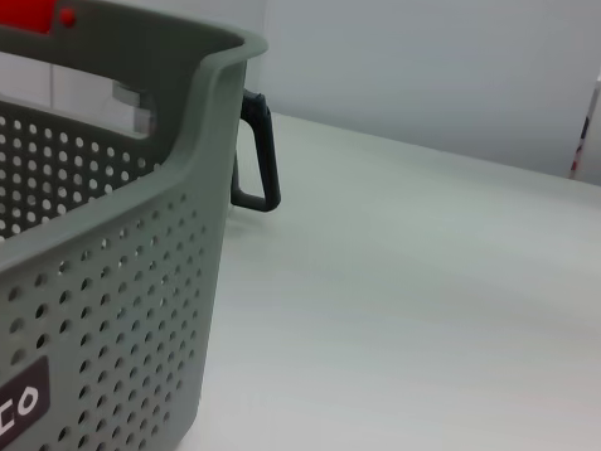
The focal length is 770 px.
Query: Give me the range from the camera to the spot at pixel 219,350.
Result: 0.453 metres
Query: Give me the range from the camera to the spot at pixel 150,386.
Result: 0.308 metres
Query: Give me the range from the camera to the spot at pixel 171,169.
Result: 0.266 metres
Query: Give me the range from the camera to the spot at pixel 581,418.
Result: 0.442 metres
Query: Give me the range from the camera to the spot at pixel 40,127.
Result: 0.407 metres
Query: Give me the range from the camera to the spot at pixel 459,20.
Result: 0.886 metres
